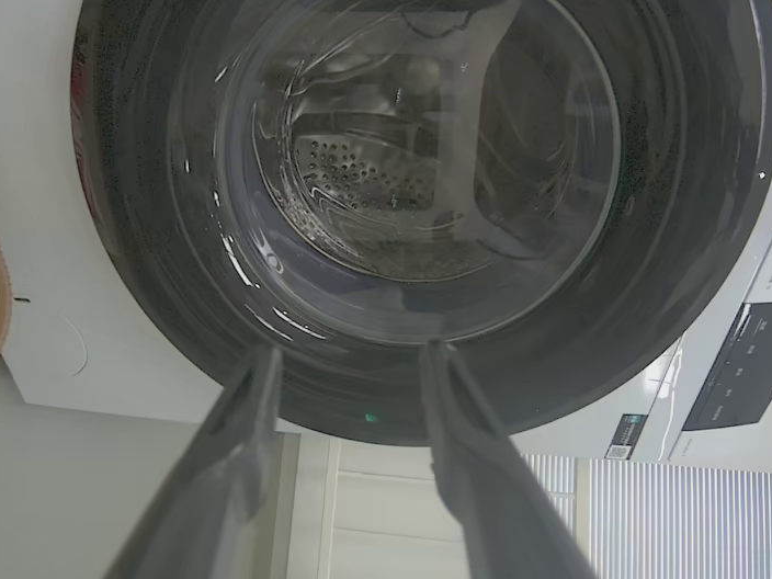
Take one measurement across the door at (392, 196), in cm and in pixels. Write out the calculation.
True size ≈ 48.8 cm
Endpoints: (87, 196), (761, 196)
Apparent size = 761 − 87 = 674 px
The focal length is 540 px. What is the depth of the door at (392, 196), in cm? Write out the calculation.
Depth = focal length × true size / apparent size = 540 × 48.8 / 674 = 39.1 cm
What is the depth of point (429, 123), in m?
0.438
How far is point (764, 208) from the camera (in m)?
0.409
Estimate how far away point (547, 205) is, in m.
0.436
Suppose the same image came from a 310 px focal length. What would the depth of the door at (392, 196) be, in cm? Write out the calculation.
Depth = focal length × true size / apparent size = 310 × 48.8 / 674 = 22.4 cm
